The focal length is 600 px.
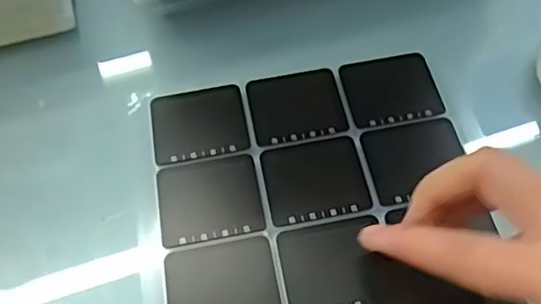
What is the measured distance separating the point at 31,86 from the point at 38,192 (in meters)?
0.079

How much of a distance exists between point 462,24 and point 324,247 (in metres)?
0.276

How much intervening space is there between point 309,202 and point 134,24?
0.207 m

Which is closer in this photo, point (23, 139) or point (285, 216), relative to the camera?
point (285, 216)

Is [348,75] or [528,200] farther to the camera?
[348,75]

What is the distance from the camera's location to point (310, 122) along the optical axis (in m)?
0.356

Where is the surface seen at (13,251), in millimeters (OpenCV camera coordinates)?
(-187, 73, 443)

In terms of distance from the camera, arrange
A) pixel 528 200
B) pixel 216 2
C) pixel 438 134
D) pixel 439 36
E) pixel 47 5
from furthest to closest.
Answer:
pixel 439 36 > pixel 216 2 > pixel 47 5 > pixel 438 134 > pixel 528 200

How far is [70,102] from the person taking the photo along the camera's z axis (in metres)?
0.450

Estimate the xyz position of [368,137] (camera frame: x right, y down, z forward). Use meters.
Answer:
(0.058, -0.008, 0.349)

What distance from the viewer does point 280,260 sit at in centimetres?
31.0

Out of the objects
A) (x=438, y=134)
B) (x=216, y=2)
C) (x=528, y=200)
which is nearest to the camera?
(x=528, y=200)

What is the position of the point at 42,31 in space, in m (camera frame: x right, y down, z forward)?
(-0.149, -0.078, 0.398)

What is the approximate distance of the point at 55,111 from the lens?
44.5 centimetres

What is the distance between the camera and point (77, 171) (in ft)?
1.530

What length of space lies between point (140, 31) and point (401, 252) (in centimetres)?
28.9

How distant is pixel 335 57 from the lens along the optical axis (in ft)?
1.691

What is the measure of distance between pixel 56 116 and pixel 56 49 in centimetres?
5.0

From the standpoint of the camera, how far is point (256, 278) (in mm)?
306

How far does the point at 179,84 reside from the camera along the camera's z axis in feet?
1.566

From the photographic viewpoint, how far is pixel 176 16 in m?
0.435

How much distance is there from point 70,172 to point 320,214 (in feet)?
0.749

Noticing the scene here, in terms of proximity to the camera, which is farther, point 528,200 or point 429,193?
point 429,193
